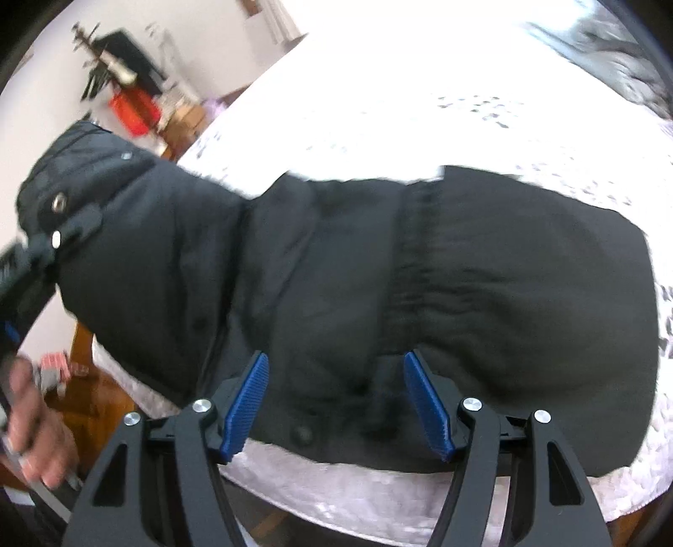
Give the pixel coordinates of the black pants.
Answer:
(483, 274)

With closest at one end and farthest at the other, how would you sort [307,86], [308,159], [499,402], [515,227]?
[499,402], [515,227], [308,159], [307,86]

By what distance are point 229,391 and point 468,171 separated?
0.766ft

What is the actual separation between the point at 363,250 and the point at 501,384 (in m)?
0.131

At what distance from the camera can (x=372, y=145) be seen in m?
0.289

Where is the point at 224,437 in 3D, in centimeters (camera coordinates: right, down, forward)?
(-3.2, 4.4, 6.2)

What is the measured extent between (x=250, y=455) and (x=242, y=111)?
0.709 meters

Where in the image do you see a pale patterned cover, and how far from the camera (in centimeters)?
[378,105], 33.4 centimeters

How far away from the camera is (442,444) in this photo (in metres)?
0.062

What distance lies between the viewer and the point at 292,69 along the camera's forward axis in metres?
0.585

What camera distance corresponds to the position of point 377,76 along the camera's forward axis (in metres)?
0.398

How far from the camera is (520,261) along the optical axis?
0.465 feet

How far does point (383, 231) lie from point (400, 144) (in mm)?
160

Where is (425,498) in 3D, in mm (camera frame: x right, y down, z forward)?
(63, 146, 129)

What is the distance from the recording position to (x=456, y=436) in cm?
6.1

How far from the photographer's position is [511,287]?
0.448 ft

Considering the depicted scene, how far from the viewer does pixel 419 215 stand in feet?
0.616

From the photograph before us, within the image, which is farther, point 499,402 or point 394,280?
point 394,280

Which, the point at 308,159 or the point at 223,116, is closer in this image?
the point at 308,159
